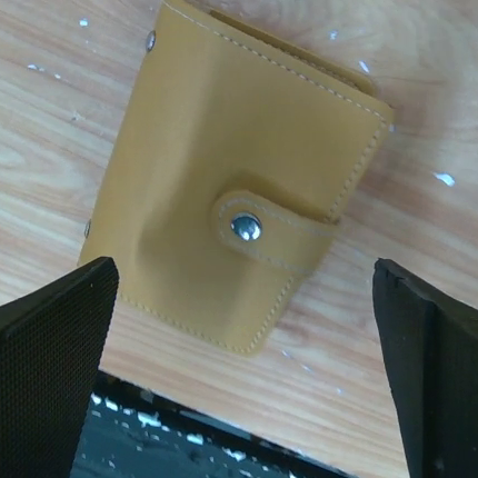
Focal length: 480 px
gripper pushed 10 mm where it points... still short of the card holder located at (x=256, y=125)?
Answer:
Yes
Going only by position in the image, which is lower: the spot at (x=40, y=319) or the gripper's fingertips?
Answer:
The spot at (x=40, y=319) is lower in the image.
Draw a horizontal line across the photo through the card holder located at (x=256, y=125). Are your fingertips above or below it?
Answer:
In the photo, the fingertips are below the card holder located at (x=256, y=125).
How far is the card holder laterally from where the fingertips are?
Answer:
4 mm right, more or less.
